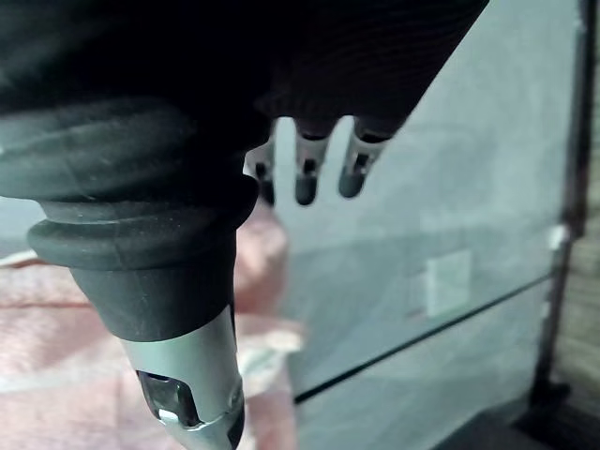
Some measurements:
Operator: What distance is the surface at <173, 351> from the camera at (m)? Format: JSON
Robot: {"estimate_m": 0.070}
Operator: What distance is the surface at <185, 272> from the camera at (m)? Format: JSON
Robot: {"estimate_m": 0.062}
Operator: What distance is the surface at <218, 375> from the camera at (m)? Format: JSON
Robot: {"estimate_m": 0.080}
